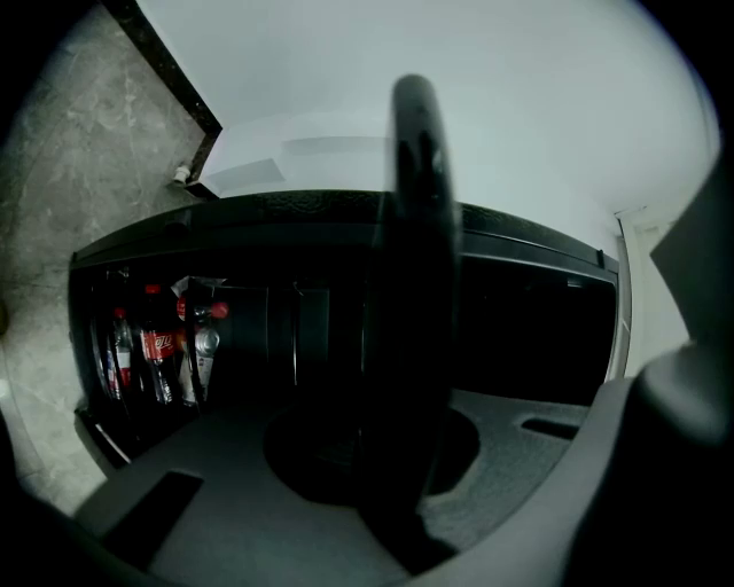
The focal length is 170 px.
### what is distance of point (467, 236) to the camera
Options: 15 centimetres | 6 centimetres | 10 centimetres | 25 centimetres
10 centimetres

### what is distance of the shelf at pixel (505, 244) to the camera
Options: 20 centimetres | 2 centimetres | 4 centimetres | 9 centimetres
9 centimetres

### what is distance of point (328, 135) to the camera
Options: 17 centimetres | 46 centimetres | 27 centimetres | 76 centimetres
46 centimetres

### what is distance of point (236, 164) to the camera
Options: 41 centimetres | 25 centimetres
41 centimetres

